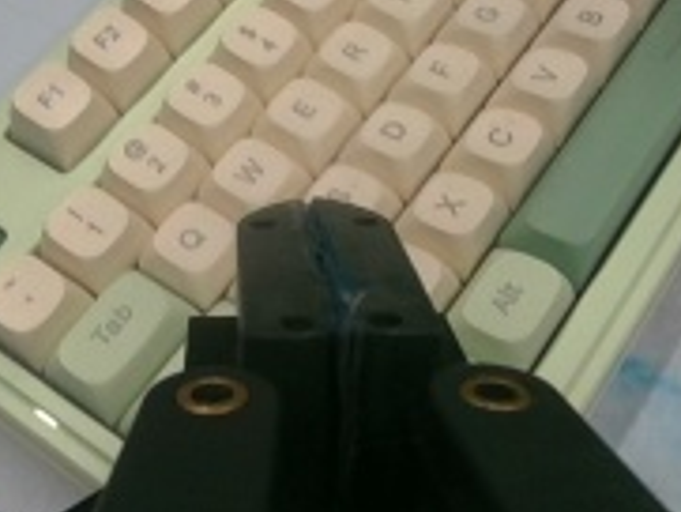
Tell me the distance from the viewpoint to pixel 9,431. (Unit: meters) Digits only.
0.156

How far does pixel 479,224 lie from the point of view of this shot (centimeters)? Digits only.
15.7

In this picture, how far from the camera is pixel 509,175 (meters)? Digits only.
0.164

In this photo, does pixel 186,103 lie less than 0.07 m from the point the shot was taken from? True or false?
False

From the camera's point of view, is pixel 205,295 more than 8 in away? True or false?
False

